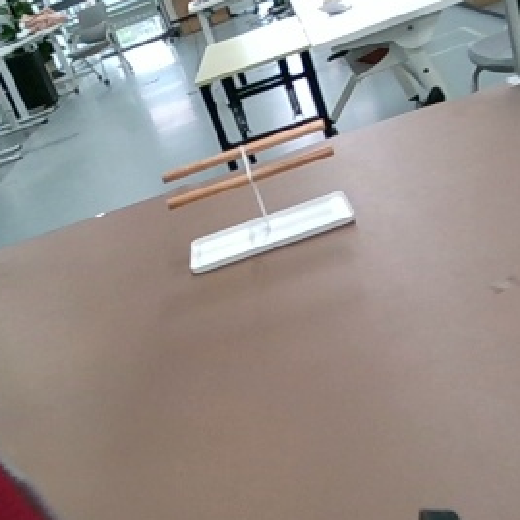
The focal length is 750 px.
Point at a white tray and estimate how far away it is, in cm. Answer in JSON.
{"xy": [329, 211], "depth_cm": 107.6}
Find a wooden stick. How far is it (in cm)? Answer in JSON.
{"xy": [285, 163], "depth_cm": 125.1}
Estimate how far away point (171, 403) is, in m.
0.778
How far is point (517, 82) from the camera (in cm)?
134.7
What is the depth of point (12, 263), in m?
1.360
